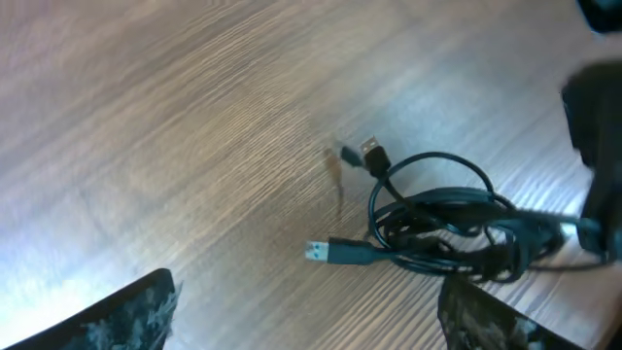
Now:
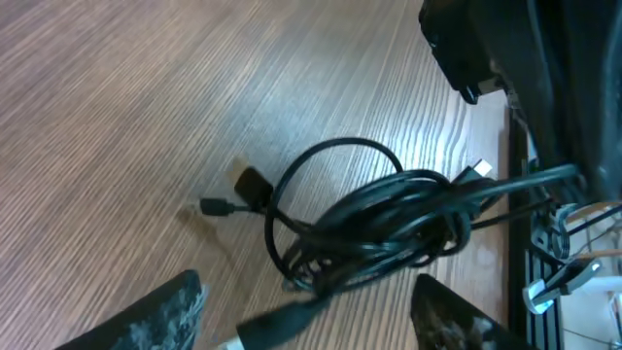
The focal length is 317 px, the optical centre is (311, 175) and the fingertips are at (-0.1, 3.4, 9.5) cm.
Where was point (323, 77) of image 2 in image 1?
[477, 97]
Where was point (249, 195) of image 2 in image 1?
[373, 164]
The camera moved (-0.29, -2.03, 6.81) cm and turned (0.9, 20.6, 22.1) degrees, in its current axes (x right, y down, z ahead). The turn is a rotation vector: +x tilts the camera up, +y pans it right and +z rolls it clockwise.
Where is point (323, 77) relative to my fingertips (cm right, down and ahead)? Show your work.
Same point in image 1: (477, 97)
Lens distortion: small
With the camera's turn undone = (477, 97) rotated by (-0.9, -20.6, -22.1) degrees = (317, 78)
Disparity in x = 317 − 323 = -6 px, too small to triangulate
Estimated depth ≈ 32.6 cm
Right of the camera = (x − centre x) × depth / focal length = (323 − 311) × 32.6 / 317 = 1.2 cm
Down from the camera = (y − centre y) × depth / focal length = (77 − 175) × 32.6 / 317 = -10.1 cm
From the fingertips = (right, down, depth) − fingertips = (1.2, -10.1, 32.6) − (-0.1, 3.4, 9.5) = (1.3, -13.5, 23.1) cm
Between the fingers? no
